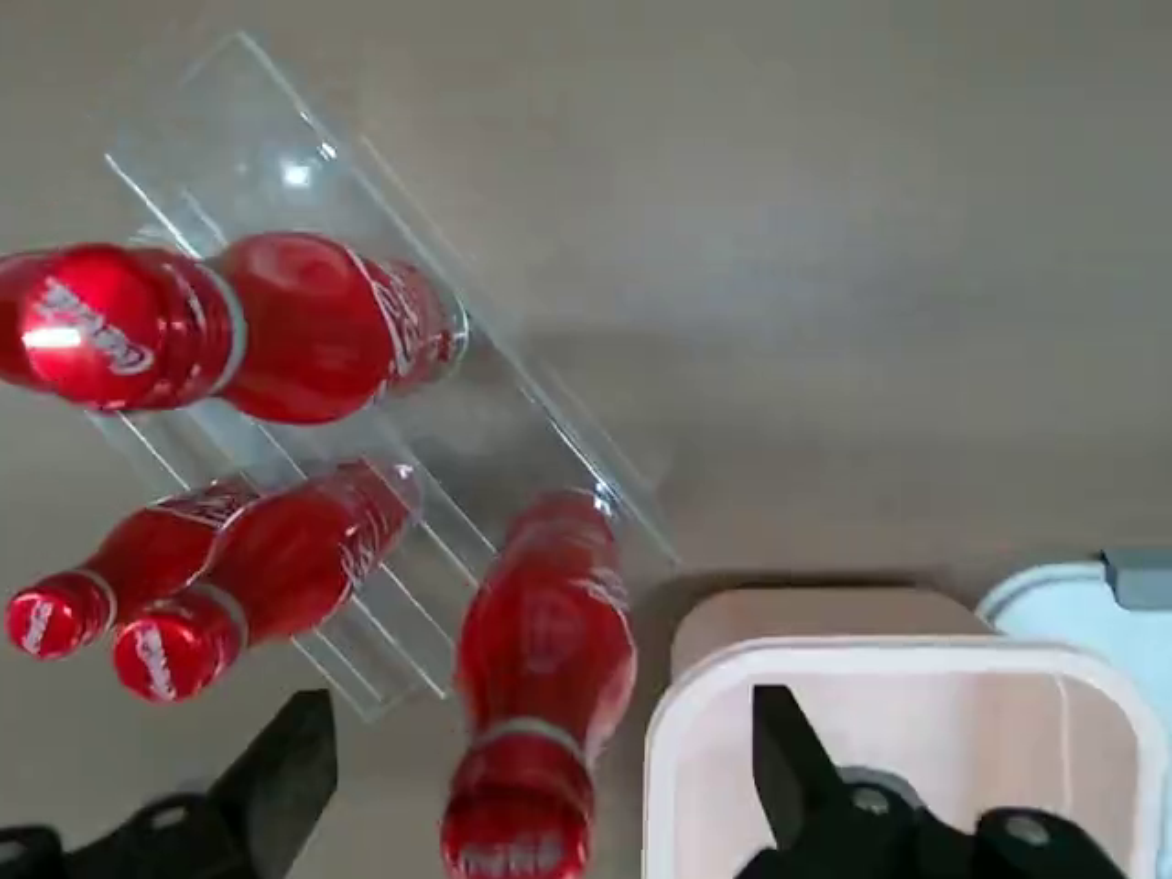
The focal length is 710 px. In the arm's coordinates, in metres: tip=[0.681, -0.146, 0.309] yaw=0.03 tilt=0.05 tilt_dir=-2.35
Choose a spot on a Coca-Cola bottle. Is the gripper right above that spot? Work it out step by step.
Coca-Cola bottle: pixel (541, 680)
Spot straight below the gripper: (549, 690)
Error right in the image ~ -0.002 m
Error up in the image ~ 0.001 m
Image right, in the arm's axes = (cos(yaw), sin(yaw)) = (cos(0.03), sin(0.03)) = (1.000, 0.030)
Image up, in the arm's axes = (-sin(yaw), cos(yaw)) = (-0.030, 1.000)
Move = error right * image right + error up * image up = -0.002 * (1.000, 0.030) + 0.001 * (-0.030, 1.000) = (-0.002, 0.001) m
New position = tip + move = (0.681, -0.146) + (-0.002, 0.001) = (0.679, -0.145) m
Distance to move = sqrt((-0.002)**2 + 0.001**2) = 0.002 m
Lined up (within 0.02 m)? 0.002 < 0.02, so yes
